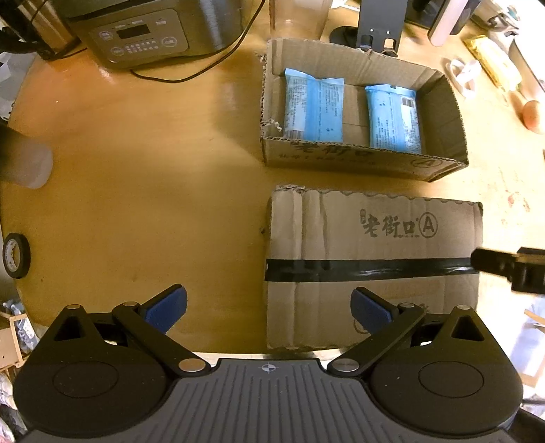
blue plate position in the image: blue plate not found
range the open box @ (364, 160) to pixel (291, 87): 12 cm
pixel (300, 378) camera distance: 6 cm
